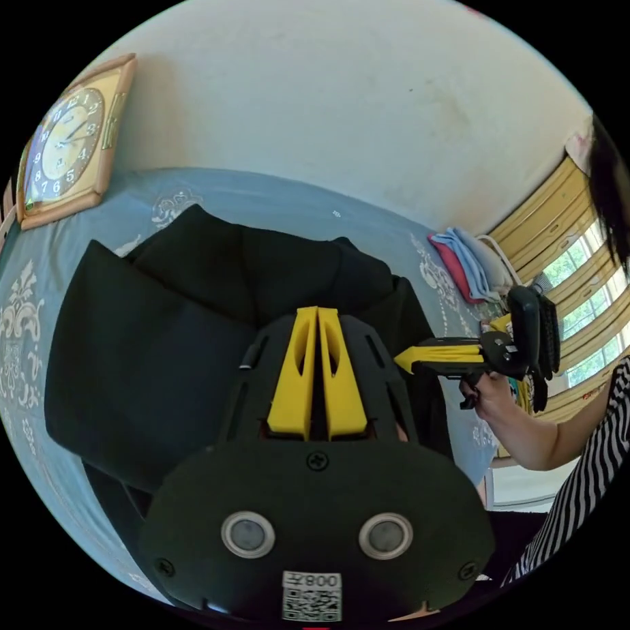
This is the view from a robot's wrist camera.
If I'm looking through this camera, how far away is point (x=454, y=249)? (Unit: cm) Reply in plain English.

It's about 70.2 centimeters away.

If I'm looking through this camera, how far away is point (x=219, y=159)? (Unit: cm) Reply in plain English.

It's about 42.8 centimeters away.

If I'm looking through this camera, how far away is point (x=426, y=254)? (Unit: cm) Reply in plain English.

It's about 71.3 centimeters away.

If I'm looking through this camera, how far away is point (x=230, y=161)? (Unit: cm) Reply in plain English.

It's about 44.7 centimeters away.

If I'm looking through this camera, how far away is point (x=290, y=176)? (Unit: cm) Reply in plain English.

It's about 54.7 centimeters away.

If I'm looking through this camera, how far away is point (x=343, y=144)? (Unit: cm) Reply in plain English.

It's about 49.1 centimeters away.

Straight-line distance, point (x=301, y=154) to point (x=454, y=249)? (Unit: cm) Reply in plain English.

They're about 74.6 centimeters apart.

